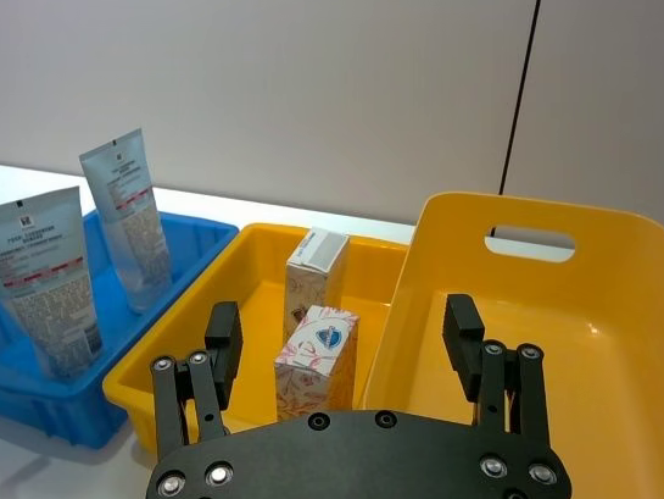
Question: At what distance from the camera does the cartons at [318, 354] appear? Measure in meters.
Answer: It's about 0.27 m away.

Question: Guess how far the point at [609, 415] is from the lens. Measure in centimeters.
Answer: Roughly 38 cm.

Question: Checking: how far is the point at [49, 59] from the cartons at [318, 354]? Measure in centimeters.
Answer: approx 65 cm

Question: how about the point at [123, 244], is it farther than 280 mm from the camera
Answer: Yes

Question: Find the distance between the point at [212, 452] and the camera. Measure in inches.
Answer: 5 in, roughly.

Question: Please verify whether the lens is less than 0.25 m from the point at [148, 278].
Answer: No

